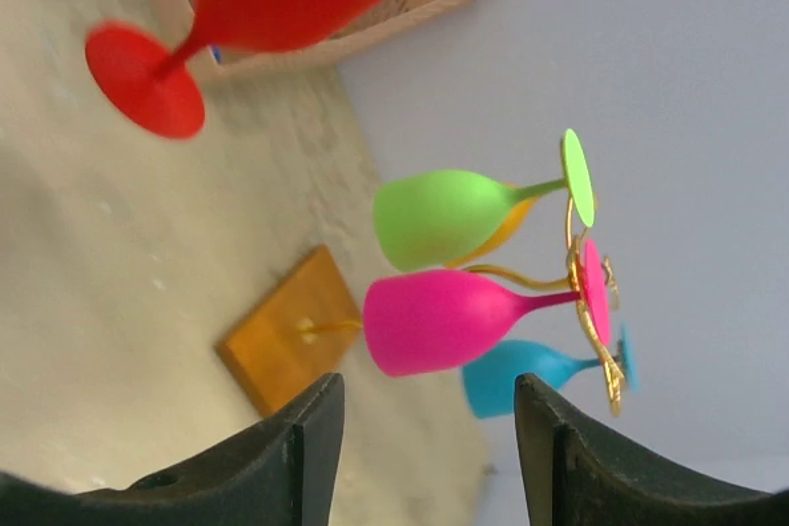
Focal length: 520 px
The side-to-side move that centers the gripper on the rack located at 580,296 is 0.099 m to the right.
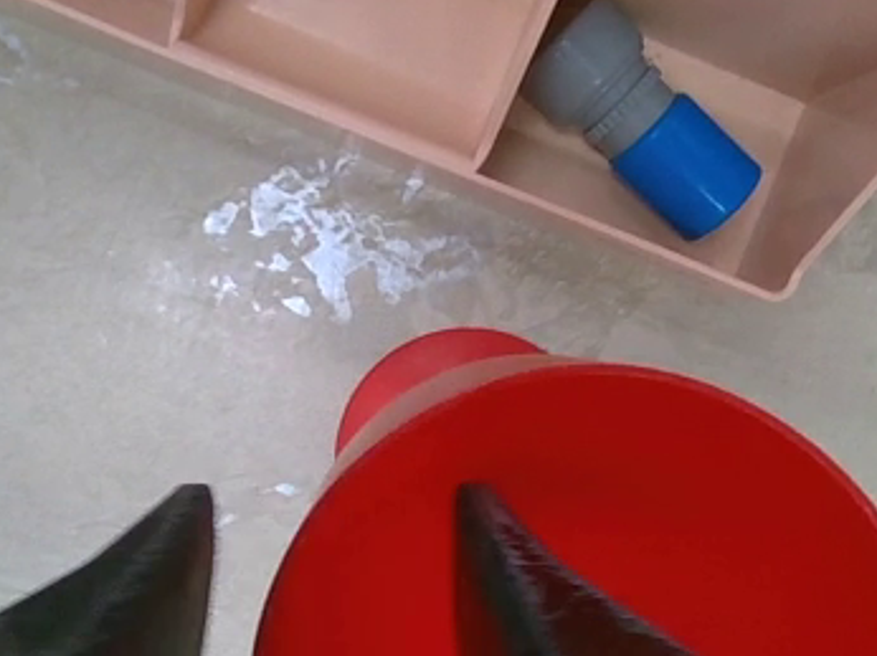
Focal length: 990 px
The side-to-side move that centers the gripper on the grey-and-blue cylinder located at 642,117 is 0.074 m to the right.
